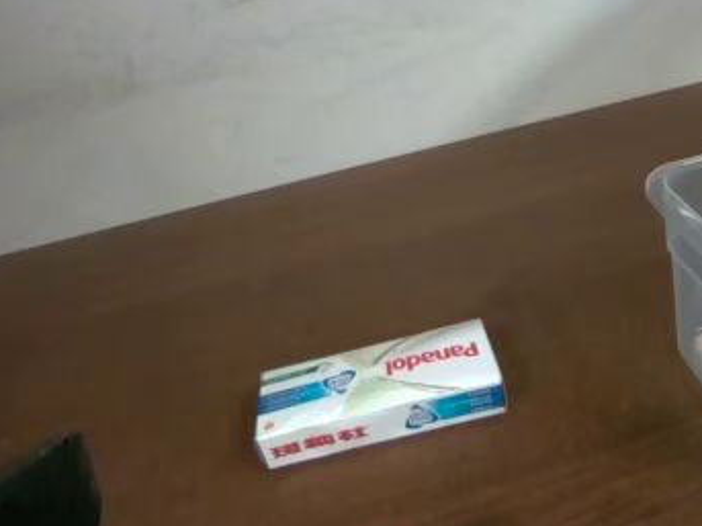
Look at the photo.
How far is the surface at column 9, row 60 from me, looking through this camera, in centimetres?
About 58.7 centimetres

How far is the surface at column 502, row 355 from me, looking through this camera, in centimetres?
About 36.4 centimetres

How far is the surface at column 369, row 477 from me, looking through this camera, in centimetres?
About 32.1 centimetres

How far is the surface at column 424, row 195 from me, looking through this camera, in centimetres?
About 55.5 centimetres

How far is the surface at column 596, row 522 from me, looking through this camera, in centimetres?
About 26.6 centimetres

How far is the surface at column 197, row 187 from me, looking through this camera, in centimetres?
About 65.1 centimetres

